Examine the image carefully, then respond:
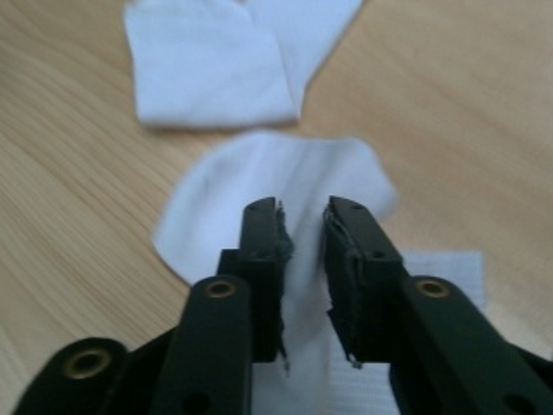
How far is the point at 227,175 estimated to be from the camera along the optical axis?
186mm

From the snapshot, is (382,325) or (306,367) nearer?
(382,325)

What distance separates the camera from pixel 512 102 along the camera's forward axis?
188mm

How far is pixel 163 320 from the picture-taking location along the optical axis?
6.61 inches

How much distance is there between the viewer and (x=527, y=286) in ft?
0.502

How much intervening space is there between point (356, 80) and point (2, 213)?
21.0 centimetres

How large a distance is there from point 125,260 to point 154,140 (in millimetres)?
69

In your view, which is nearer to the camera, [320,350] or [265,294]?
[265,294]

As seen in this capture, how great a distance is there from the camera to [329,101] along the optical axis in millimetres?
204

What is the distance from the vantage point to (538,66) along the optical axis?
194mm

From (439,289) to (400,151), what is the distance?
0.126 m

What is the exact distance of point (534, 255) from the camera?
157 mm

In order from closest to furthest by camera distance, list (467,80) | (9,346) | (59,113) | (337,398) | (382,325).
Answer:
(382,325), (337,398), (9,346), (467,80), (59,113)

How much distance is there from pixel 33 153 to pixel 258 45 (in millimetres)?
147

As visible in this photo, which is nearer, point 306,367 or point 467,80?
point 306,367

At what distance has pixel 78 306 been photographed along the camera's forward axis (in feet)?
0.578

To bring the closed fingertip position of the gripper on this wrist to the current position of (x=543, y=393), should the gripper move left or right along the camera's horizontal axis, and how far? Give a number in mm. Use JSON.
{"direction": "right", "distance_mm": 27}

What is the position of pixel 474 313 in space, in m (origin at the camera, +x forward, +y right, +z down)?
(0.063, 0.033, 0.018)

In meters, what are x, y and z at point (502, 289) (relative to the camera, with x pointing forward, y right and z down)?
(0.154, 0.092, 0.033)

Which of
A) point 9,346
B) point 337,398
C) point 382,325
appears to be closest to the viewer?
point 382,325

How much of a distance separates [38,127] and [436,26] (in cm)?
24.4

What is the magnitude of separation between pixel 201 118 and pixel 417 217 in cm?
11.9

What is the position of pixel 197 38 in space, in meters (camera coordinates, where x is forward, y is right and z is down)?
(0.225, -0.048, -0.102)

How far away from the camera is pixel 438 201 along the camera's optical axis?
172 mm

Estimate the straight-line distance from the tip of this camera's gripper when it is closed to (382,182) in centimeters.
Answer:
7.9

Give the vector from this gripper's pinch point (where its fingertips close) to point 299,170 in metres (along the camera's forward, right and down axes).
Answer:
(0.069, 0.004, -0.024)

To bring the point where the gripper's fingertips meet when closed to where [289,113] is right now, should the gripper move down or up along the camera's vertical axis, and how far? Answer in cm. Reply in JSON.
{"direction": "up", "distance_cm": 5.5}
